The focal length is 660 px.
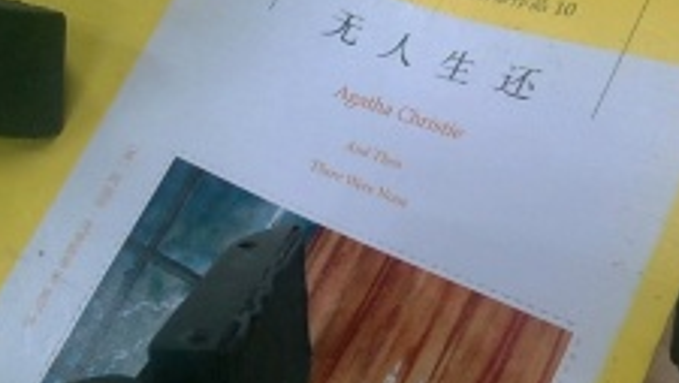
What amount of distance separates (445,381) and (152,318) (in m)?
0.06

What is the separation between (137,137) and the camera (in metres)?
0.13

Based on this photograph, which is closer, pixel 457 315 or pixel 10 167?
pixel 457 315

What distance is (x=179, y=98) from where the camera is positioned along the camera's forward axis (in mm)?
134

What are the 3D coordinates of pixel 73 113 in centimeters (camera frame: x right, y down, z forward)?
(-5.1, -1.5, 13.9)

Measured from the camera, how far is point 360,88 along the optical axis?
0.407ft

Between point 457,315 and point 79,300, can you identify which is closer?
point 457,315

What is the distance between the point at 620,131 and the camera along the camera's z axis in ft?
0.34

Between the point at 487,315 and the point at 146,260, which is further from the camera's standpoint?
the point at 146,260

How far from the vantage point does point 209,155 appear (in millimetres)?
129

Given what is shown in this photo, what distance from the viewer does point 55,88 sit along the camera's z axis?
13.1cm

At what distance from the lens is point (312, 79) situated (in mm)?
128

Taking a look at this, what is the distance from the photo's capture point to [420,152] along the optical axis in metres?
0.12

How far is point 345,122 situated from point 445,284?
0.04 m

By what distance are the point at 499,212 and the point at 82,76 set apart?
87 millimetres

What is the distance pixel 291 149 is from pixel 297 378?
0.161ft

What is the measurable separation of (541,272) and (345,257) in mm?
33

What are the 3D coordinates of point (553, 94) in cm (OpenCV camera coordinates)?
(3.7, -1.7, 11.0)

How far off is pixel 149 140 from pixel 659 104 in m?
0.09

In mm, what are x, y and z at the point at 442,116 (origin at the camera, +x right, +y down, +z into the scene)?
(18, -13, 116)

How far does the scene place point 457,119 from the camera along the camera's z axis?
0.377 ft
